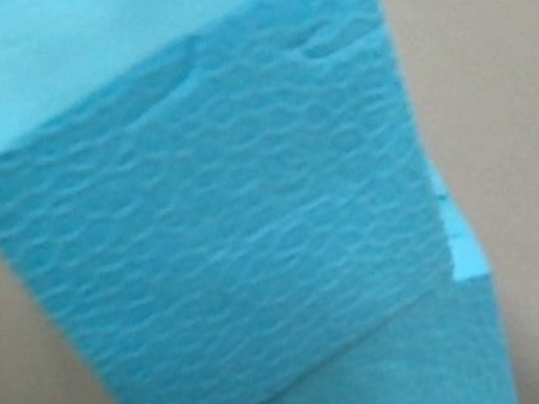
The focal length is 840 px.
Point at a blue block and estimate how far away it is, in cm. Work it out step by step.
Location: (166, 109)
Opposite edges: (7, 259), (393, 56)
Size in the image = √((393 - 7)² + (259 - 56)²) = 436 px
Actual size ≈ 5.8 cm
Depth = focal length · actual size / size in the image = 840 · 5.8 / 436 = 11.2 cm
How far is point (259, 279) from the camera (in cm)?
12.9
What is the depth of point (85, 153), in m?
0.106
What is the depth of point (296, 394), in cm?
15.7
